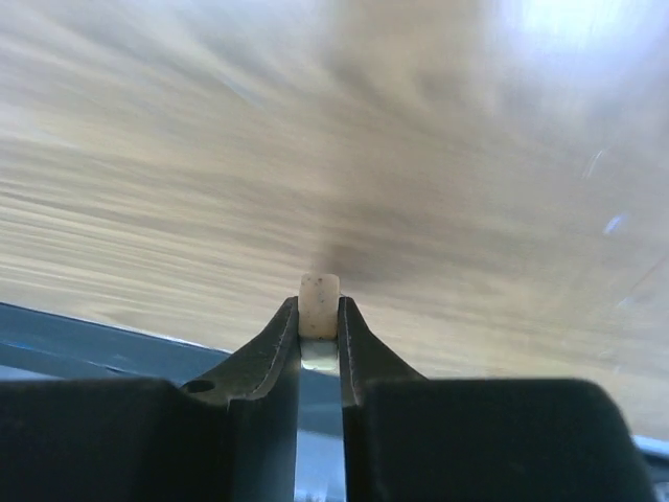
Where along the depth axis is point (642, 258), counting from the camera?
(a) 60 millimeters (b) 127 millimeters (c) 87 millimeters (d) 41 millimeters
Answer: (b)
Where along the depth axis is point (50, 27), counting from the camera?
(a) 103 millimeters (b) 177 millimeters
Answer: (a)
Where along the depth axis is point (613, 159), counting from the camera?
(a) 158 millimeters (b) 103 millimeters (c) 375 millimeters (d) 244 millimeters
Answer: (b)
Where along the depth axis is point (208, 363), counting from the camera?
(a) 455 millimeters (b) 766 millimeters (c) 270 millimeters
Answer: (c)
